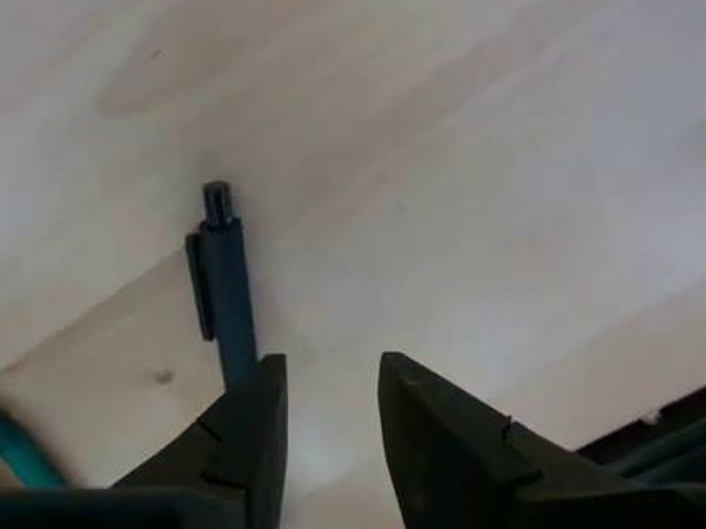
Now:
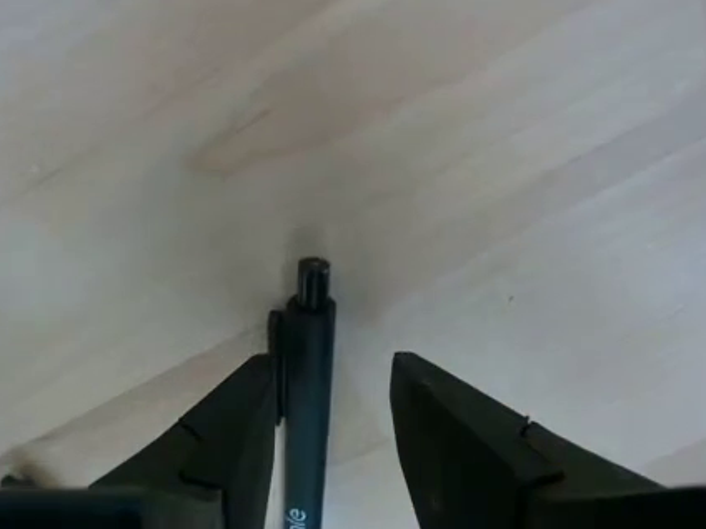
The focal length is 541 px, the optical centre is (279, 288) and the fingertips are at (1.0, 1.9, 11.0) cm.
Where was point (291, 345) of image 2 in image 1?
[206, 262]
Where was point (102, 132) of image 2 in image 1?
[18, 84]
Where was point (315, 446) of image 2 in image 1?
[243, 355]
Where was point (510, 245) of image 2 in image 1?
[390, 157]
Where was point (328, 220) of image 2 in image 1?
[223, 145]
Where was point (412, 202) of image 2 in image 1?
[295, 123]
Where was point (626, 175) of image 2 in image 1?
[488, 84]
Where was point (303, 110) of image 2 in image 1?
[188, 48]
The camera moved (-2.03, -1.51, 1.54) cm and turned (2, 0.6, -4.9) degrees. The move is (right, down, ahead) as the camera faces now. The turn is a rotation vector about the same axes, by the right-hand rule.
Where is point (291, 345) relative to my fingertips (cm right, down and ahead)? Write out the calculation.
Match in image 1: (206, 262)
Lens distortion: small
Corrected for the turn = (206, 262) rotated by (-2, -0.6, 4.9) degrees = (202, 274)
Parallax in x = 202 − 291 = -89 px
Pixels from centre = 202 − 279 = -77 px
Depth = (focal length × move right − pixels from centre × move ahead) / parallax = (541 × (-2.03) − (-77) × 1.54) / (-89) = (-1098.23 − (-118.58)) / (-89) = -979.65 / (-89) = 11.0 cm
Right of the camera = (x − centre x) × depth / focal length = (291 − 279) × 11.0 / 541 = 0.2 cm
Down from the camera = (y − centre y) × depth / focal length = (345 − 288) × 11.0 / 541 = 1.2 cm
From the fingertips = (right, down, depth) − fingertips = (0.2, 1.2, 11.0) − (1.0, 1.9, 11.0) = (-0.8, -0.7, 0.0) cm
Would closing now pinch that exact spot? yes
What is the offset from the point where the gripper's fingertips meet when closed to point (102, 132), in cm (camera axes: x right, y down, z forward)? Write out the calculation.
Match in image 1: (18, 84)
Lens distortion: small
Corrected for the turn = (18, 84) rotated by (-2, -0.6, 4.9) degrees = (32, 83)
Parallax in x = 32 − 102 = -70 px
Pixels from centre = 32 − 279 = -247 px
Depth = (focal length × move right − pixels from centre × move ahead) / parallax = (541 × (-2.03) − (-247) × 1.54) / (-70) = (-1098.23 − (-380.38)) / (-70) = -717.85 / (-70) = 10.3 cm
Right of the camera = (x − centre x) × depth / focal length = (102 − 279) × 10.3 / 541 = -3.4 cm
Down from the camera = (y − centre y) × depth / focal length = (132 − 288) × 10.3 / 541 = -3.0 cm
From the fingertips = (right, down, depth) − fingertips = (-3.4, -3.0, 10.3) − (1.0, 1.9, 11.0) = (-4.4, -4.9, -0.7) cm
Would closing now pinch that exact spot? no
